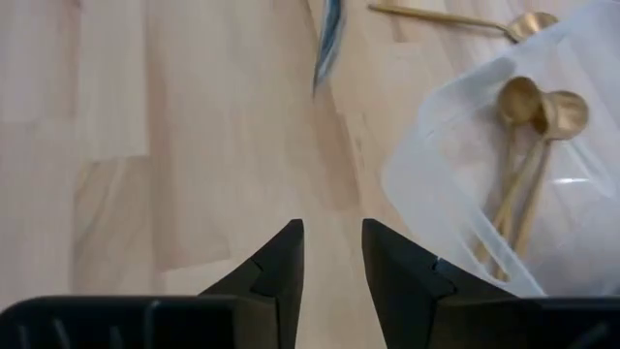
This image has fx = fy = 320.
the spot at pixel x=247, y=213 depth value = 8.2 inches
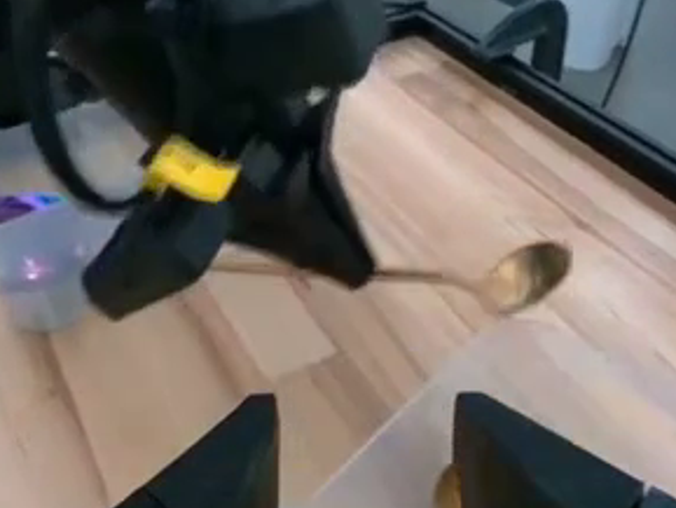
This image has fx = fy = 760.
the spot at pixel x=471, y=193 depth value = 20.2 inches
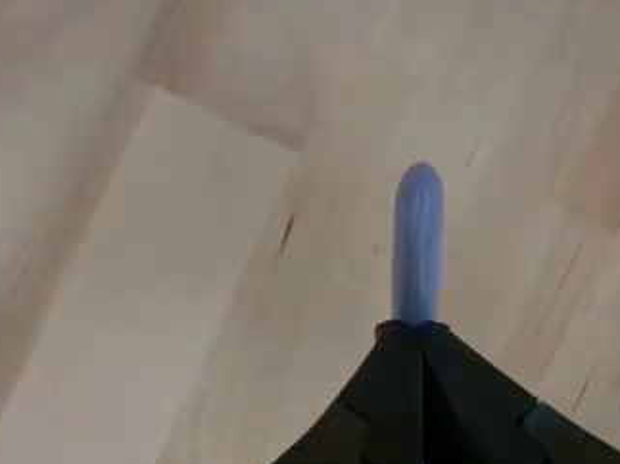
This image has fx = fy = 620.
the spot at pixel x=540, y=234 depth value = 6.7 inches
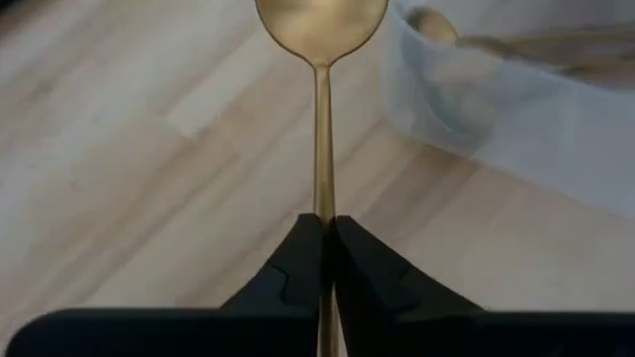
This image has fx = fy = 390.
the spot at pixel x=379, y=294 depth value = 2.6 inches
